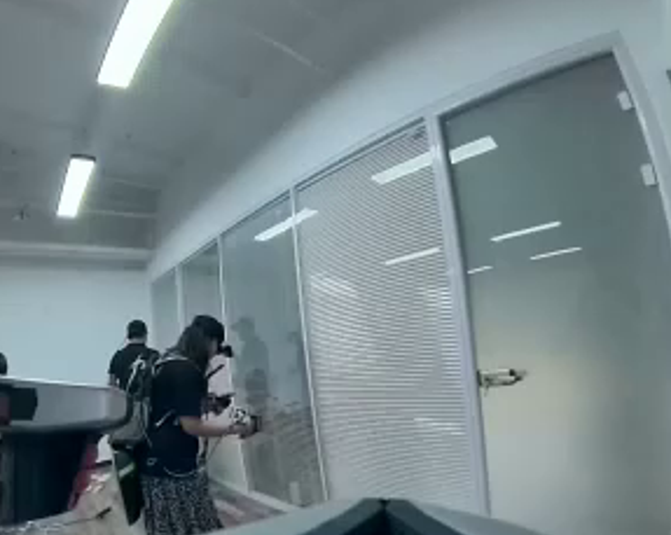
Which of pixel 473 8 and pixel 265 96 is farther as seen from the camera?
pixel 265 96

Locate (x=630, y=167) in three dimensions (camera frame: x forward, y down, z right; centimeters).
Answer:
(108.4, -43.5, 111.4)

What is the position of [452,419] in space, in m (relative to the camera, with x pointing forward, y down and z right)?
(1.503, 0.718, 0.546)

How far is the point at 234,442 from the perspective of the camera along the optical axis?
9.418 feet

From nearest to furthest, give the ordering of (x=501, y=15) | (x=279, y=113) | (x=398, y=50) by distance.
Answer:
1. (x=501, y=15)
2. (x=398, y=50)
3. (x=279, y=113)

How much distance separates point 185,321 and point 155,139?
6.571 ft

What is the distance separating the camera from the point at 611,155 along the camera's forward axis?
1.140m

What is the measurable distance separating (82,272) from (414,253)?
4481 mm

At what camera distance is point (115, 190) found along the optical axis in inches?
173.96

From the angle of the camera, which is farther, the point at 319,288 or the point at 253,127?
the point at 253,127

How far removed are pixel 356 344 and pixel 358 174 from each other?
997 mm

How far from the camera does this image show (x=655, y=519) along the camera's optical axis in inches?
31.61

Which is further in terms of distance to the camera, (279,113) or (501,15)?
(279,113)

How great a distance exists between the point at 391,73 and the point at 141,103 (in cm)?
254.6

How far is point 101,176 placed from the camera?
13.670 feet

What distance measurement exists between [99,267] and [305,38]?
12.418 feet

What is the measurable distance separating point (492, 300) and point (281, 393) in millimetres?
1653

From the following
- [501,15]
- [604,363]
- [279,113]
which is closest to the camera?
[604,363]

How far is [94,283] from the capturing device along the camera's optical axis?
4303 mm

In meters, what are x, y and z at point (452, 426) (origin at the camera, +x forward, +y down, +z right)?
(1.494, 0.751, 0.545)

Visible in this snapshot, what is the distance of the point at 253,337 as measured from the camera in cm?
273.1

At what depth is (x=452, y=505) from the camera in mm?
1433

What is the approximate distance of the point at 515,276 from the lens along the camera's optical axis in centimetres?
139.5
